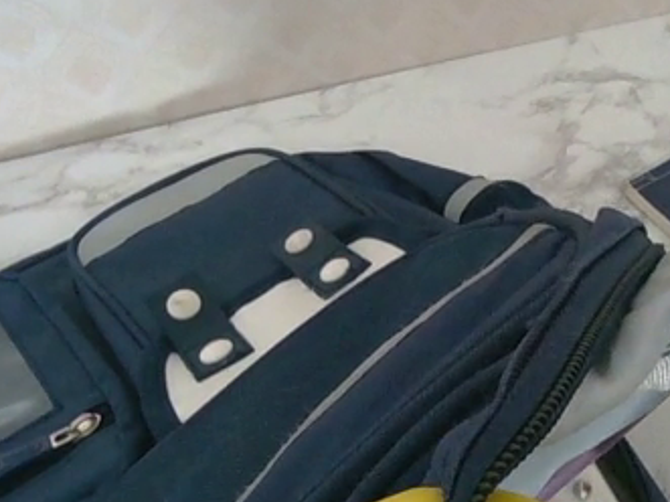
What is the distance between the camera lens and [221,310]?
36.2 cm

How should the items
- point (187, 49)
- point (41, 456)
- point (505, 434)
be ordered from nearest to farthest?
point (505, 434) < point (41, 456) < point (187, 49)

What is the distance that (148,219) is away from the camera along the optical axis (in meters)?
0.408

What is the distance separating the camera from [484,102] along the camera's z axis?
559 millimetres

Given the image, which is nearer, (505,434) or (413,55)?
(505,434)

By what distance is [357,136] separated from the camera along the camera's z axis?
540 mm

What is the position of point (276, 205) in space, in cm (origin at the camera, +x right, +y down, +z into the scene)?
(-2.8, -2.2, 40.1)

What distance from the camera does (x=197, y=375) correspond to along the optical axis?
33.5 centimetres

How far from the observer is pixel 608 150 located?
525 mm

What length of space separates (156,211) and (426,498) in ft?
1.124

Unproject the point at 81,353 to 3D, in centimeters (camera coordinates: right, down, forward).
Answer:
(-11.2, 4.7, 37.4)

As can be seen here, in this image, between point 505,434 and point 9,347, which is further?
point 9,347

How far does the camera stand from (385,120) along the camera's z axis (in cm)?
55.0

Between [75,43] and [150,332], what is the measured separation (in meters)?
0.212

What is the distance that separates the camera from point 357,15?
53.3 cm

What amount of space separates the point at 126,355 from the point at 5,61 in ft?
0.710

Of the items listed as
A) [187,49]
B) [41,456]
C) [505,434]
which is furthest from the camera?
[187,49]

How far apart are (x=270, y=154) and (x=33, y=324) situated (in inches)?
5.58

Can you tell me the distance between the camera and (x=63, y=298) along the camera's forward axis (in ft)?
1.301

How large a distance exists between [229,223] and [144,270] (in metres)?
0.045

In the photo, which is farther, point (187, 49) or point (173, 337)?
point (187, 49)

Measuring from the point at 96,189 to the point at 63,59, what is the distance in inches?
3.07

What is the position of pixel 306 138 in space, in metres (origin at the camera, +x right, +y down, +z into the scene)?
(-0.017, -0.074, 0.540)
